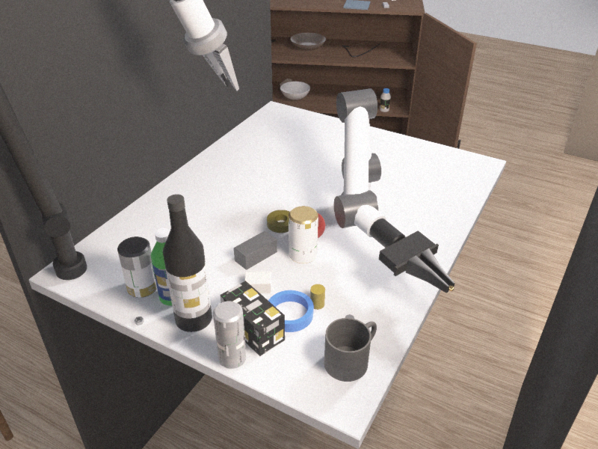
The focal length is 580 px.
Is the can seen at <303, 234> set back farther from the camera than the bottle seen at <186, 271>? Reply YES or NO. YES
camera to the spot at <226, 299> distance pls
Answer in feet. 3.7
Distance of the spot at <353, 254> from the lens in feet? 4.5
is the box seen at <257, 318> further away than 7 feet from cam
Reply YES or NO. NO
In this picture, how far from the camera is the spot at <172, 258> in feet? 3.5
How far is the bottle seen at <186, 271> from the box seen at <257, 318> in feet? 0.5
